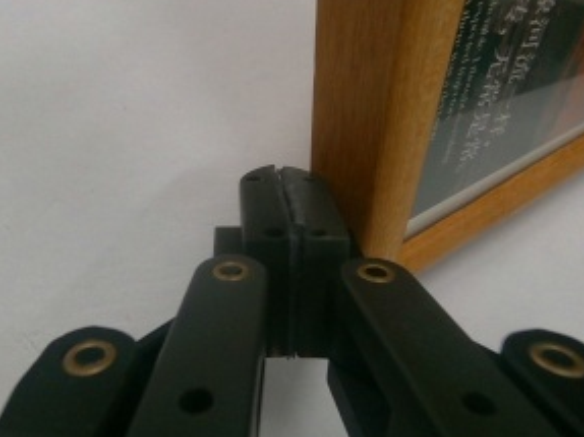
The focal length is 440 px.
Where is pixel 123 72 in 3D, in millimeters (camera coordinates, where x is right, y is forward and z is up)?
(-53, 133, 46)

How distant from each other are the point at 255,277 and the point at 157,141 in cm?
7.3

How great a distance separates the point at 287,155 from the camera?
5.42 inches

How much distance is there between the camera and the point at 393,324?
64 mm

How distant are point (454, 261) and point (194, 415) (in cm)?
10.7

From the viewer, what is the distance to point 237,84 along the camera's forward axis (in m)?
0.143

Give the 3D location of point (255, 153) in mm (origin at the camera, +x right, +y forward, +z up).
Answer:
(-11, 135, 20)

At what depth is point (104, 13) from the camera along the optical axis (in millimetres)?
140

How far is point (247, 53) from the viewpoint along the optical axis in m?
0.149

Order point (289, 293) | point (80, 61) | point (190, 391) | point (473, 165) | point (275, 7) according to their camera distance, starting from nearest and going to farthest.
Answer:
point (190, 391) < point (289, 293) < point (473, 165) < point (80, 61) < point (275, 7)

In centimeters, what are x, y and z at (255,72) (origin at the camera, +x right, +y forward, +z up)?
(-1.2, 14.7, 4.9)

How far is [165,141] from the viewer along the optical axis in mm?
128

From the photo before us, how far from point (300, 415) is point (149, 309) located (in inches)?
1.77

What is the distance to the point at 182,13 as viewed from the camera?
148mm

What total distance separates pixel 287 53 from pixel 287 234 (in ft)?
0.311

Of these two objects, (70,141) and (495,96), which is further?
(70,141)

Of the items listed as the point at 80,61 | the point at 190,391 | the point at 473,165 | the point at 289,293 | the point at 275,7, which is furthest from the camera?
the point at 275,7

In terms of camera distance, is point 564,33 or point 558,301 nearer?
point 564,33

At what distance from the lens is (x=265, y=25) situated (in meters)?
0.156

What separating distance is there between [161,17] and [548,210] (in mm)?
144

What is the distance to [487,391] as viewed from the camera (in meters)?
0.054

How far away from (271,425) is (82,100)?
104mm

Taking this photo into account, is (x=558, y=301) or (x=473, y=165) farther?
(x=558, y=301)
